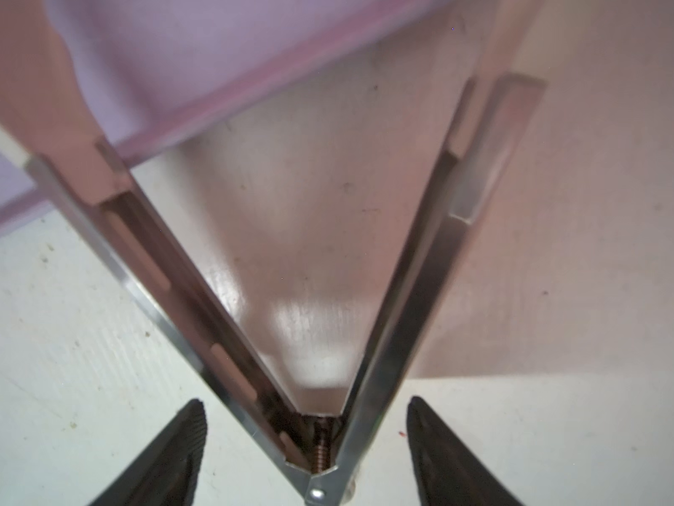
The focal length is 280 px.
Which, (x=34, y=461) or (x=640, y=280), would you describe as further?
(x=34, y=461)

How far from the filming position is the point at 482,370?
0.112 m

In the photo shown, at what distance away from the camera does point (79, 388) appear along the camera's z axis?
0.119 m

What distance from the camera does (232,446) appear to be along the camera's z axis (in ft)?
0.429

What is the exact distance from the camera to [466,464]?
0.072 m

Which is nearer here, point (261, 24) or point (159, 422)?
point (261, 24)

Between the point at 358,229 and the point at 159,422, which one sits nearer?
the point at 358,229

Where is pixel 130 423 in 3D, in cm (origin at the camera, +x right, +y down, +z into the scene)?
(-9.9, 7.6, 12.6)

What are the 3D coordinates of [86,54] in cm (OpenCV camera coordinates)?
(-6.9, -5.1, 7.1)

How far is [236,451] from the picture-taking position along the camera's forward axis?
13.2 centimetres

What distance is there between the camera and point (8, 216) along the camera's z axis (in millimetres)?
88

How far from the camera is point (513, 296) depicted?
0.330 feet

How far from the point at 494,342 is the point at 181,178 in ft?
0.391

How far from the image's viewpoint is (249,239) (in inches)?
3.70

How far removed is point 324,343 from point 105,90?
103 millimetres

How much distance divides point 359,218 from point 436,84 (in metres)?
0.039

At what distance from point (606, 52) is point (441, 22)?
4.1cm
